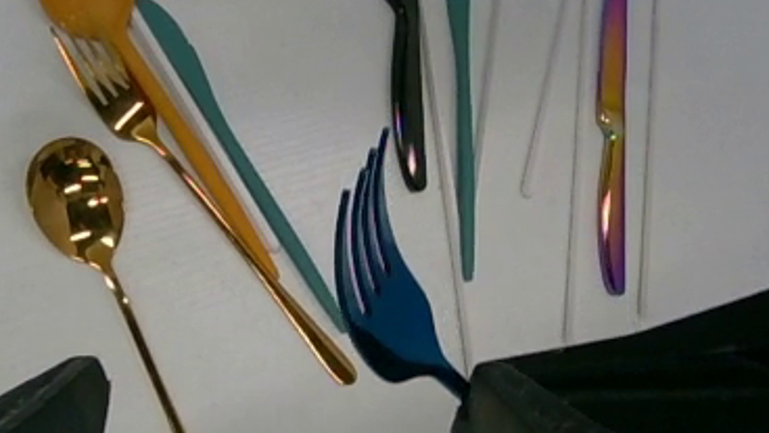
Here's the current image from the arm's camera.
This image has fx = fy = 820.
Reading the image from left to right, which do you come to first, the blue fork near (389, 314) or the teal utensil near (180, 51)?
The teal utensil.
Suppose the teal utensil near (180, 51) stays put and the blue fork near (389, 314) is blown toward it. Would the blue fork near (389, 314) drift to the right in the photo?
No.
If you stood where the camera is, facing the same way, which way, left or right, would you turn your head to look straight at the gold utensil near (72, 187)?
Left.
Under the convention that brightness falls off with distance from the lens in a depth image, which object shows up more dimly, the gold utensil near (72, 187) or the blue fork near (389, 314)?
The gold utensil.
